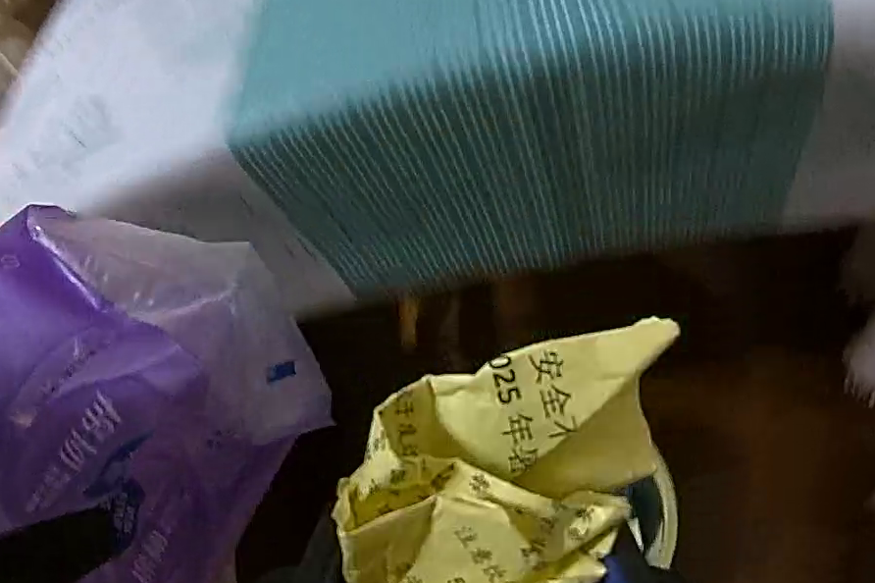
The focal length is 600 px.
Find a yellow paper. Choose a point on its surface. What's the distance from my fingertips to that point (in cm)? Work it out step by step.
Where the fingertips would meet: at (475, 527), depth ≈ 12.9 cm
Yellow paper: at (477, 516), depth ≈ 9.8 cm
Ahead = object depth - fingertip depth = 9.8 - 12.9 = -3.1 cm
Right of the fingertips ≈ 0.0 cm
Down from the fingertips ≈ -1.1 cm
Distance = √(ahead² + right² + down²) = √((-3.1)² + 0.0² + (-1.1)²) = 3.3 cm
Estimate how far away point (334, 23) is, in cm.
21.6
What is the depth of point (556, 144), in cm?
20.5
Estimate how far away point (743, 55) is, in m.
0.166
